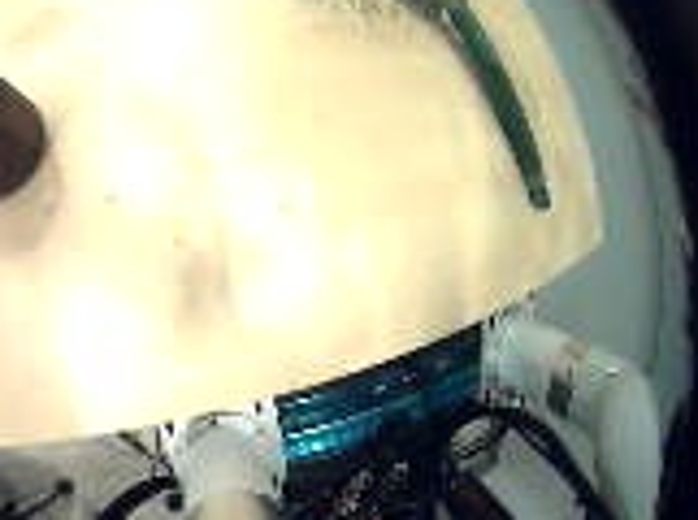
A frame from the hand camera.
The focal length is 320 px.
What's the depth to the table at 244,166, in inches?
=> 12 in
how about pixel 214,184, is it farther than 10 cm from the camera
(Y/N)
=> Y
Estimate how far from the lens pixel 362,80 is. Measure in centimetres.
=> 36 cm
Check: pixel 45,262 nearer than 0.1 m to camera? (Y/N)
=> N
